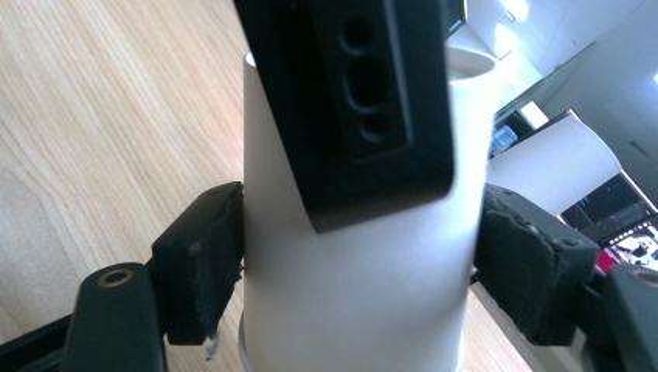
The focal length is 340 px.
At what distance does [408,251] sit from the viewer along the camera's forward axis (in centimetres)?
6.4

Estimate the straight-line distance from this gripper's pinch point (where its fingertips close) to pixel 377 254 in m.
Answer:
0.05

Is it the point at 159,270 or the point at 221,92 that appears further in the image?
the point at 221,92

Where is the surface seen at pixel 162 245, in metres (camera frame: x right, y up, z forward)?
(-0.031, -0.011, 0.064)

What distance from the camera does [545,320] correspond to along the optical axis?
6.6 centimetres

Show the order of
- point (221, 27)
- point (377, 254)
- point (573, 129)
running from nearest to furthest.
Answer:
point (377, 254)
point (573, 129)
point (221, 27)

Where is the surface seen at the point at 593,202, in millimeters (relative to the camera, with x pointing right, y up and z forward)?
(1256, -79, 1582)

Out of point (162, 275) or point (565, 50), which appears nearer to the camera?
point (162, 275)

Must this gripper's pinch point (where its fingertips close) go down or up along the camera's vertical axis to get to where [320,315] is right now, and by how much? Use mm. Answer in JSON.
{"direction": "down", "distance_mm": 21}

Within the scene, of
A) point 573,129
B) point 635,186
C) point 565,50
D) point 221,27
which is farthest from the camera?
point 565,50

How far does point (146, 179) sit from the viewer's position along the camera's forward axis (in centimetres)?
17.9

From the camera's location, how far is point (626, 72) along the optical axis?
3.41 meters

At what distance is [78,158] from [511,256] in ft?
0.59

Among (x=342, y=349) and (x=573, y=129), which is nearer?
(x=342, y=349)

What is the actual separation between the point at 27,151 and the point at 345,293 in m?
0.15

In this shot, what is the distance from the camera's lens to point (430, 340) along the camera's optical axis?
0.08m

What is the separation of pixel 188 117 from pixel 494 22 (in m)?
4.79

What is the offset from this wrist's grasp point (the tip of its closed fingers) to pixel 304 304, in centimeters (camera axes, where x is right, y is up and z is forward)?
(-1.4, -1.8, -4.2)

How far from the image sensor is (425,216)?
62 millimetres

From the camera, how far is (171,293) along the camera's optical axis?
0.07 m

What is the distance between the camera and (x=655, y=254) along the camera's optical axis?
150.8 cm

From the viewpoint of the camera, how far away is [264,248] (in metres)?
0.07

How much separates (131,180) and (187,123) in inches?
3.05

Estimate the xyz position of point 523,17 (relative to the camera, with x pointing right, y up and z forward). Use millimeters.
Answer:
(2272, 1951, 3884)

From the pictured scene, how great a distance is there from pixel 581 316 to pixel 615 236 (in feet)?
6.54

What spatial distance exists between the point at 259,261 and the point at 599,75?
4.76m

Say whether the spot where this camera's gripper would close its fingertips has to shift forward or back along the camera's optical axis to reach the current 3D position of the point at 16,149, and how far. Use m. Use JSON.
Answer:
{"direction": "forward", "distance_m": 0.026}
